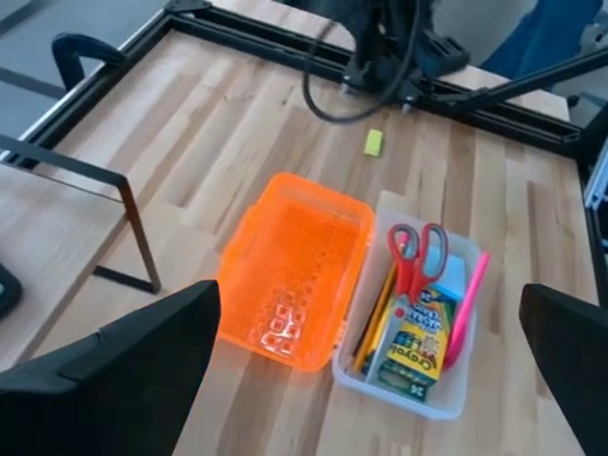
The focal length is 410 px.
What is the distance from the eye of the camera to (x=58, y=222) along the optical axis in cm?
31.0

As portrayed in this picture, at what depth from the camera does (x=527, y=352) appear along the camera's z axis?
0.453 metres

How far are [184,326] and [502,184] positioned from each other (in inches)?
24.61

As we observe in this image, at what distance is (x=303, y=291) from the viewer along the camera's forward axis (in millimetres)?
465

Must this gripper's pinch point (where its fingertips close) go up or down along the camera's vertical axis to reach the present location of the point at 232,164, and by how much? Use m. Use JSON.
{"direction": "up", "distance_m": 0.106}

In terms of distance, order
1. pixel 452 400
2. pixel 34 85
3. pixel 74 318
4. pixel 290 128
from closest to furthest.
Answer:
pixel 452 400
pixel 74 318
pixel 290 128
pixel 34 85

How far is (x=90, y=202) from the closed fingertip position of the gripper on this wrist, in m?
0.283

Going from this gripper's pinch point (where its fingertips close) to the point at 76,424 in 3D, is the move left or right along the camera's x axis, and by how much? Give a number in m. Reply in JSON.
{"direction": "left", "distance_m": 0.052}

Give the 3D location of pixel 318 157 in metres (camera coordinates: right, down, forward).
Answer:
(0.022, -0.101, 0.591)

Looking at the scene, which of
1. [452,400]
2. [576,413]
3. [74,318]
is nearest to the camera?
[576,413]

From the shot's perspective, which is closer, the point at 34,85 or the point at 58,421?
the point at 58,421

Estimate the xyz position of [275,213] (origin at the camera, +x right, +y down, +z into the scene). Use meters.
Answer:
(-0.034, -0.018, 0.519)

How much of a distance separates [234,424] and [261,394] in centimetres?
3.5

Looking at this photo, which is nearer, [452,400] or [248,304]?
[452,400]

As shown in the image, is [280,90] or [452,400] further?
[280,90]

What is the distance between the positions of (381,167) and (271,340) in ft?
0.992

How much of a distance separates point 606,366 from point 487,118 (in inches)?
26.92

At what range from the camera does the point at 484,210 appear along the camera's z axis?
0.573 meters

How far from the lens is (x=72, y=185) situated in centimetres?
33.1

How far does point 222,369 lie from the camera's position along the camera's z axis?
407mm

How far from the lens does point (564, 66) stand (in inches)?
22.15

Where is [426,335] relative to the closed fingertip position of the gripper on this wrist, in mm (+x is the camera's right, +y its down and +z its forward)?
(108, 92, 311)

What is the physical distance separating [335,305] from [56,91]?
1.906 meters

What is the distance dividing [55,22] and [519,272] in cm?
246.3

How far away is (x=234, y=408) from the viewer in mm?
387

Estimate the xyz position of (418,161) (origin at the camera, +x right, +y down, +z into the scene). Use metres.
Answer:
(0.175, -0.101, 0.613)

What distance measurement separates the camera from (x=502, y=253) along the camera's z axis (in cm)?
53.1
